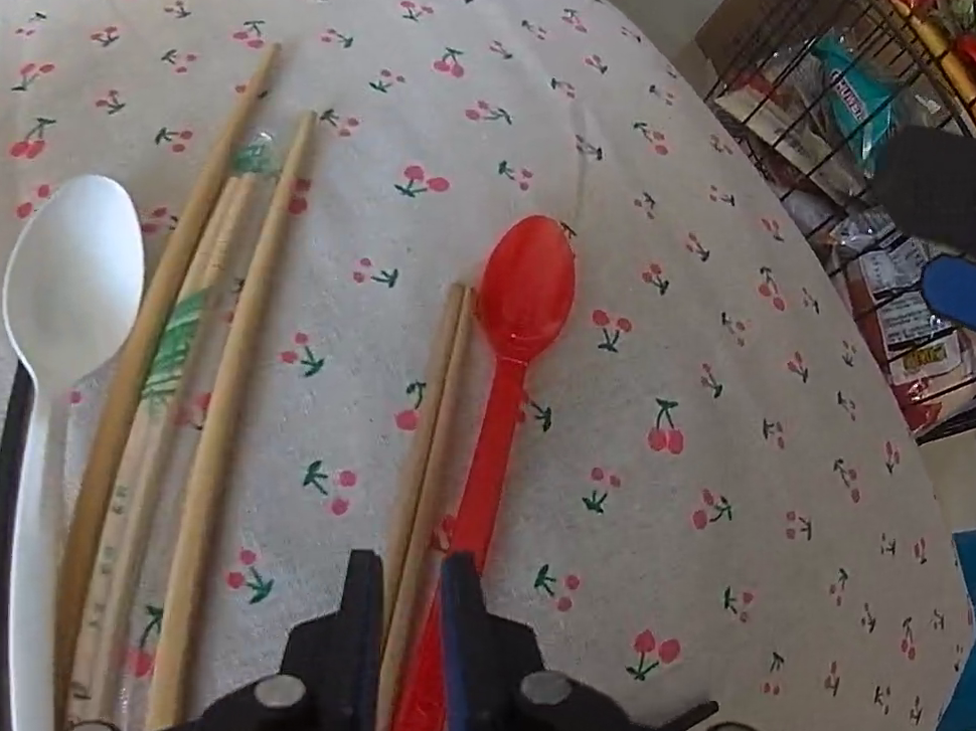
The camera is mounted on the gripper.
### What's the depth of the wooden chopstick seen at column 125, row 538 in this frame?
approximately 4.9 inches

